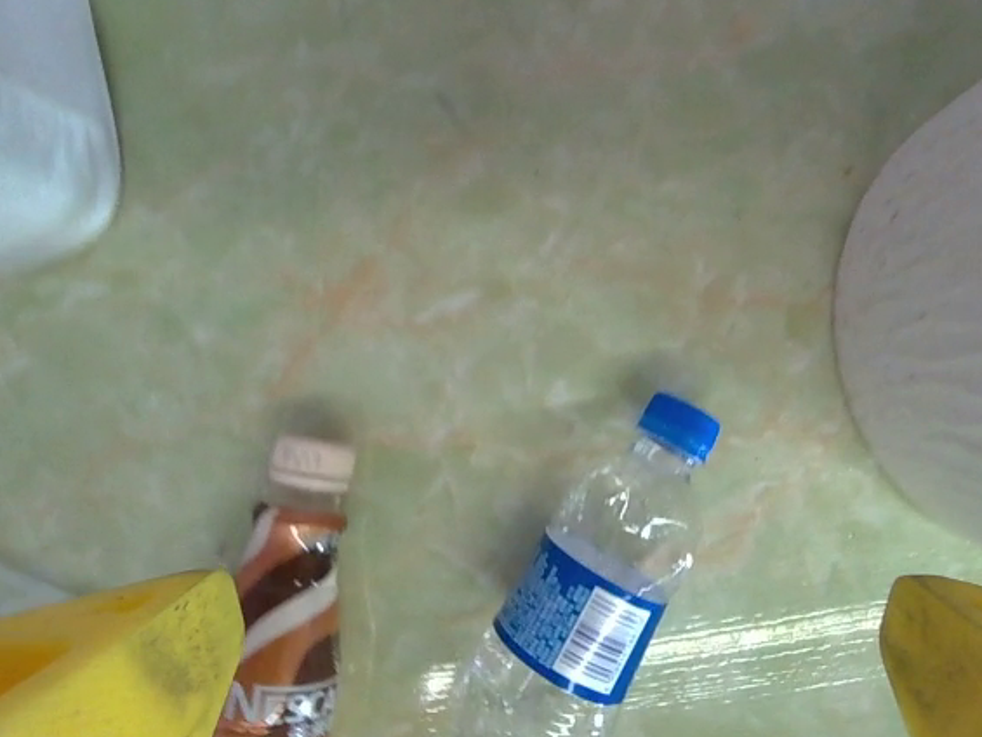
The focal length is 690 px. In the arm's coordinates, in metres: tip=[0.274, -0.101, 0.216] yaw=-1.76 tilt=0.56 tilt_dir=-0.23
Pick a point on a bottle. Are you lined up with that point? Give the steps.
Bottle: pixel (543, 687)
Spot straight below the gripper: (550, 444)
Offset right in the image ≈ -0.002 m
Offset up in the image ≈ -0.085 m
Image right, in the arm's axes = (cos(yaw), sin(yaw)) = (cos(-1.76), sin(-1.76)) = (-0.188, -0.982)
Image up, in the arm's axes = (-sin(yaw), cos(yaw)) = (0.982, -0.188)
Move = offset right × image right + offset up × image up = -0.002 × (-0.188, -0.982) + (-0.085) × (0.982, -0.188) = (-0.083, 0.018) m
Goal = tip + move = (0.274, -0.101) + (-0.083, 0.018) = (0.191, -0.083) m
Distance to move = √((-0.083)² + 0.018²) = 0.085 m
Lined up (within 0.02 m)? 0.085 ≥ 0.02, so no
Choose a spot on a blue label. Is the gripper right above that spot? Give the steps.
Blue label: pixel (570, 623)
Spot straight below the gripper: (550, 444)
Offset right in the image ≈ 0.007 m
Offset up in the image ≈ -0.060 m
Image right, in the arm's axes = (cos(yaw), sin(yaw)) = (cos(-1.76), sin(-1.76)) = (-0.188, -0.982)
Image up, in the arm's axes = (-sin(yaw), cos(yaw)) = (0.982, -0.188)
Move = offset right × image right + offset up × image up = 0.007 × (-0.188, -0.982) + (-0.060) × (0.982, -0.188) = (-0.060, 0.004) m
Goal = tip + move = (0.274, -0.101) + (-0.060, 0.004) = (0.214, -0.097) m
Distance to move = √((-0.060)² + 0.004²) = 0.060 m
Lined up (within 0.02 m)? 0.060 ≥ 0.02, so no
